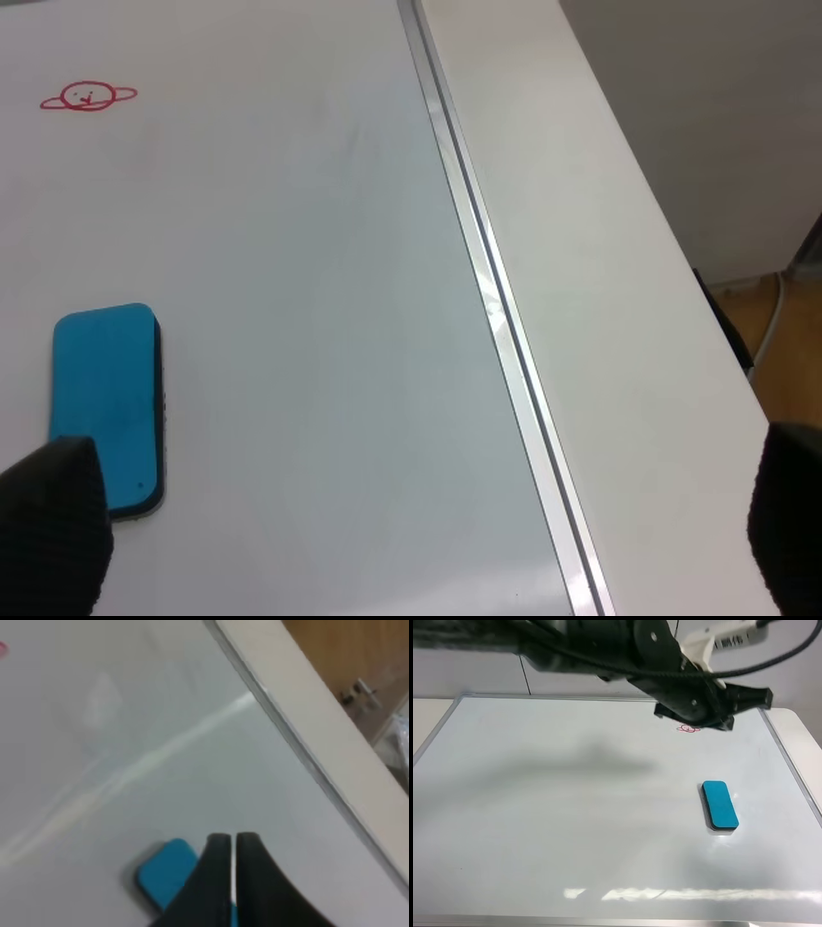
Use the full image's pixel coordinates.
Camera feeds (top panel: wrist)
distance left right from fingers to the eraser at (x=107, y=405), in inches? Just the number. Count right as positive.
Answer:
-6.2
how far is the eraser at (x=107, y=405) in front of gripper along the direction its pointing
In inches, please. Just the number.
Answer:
10.0
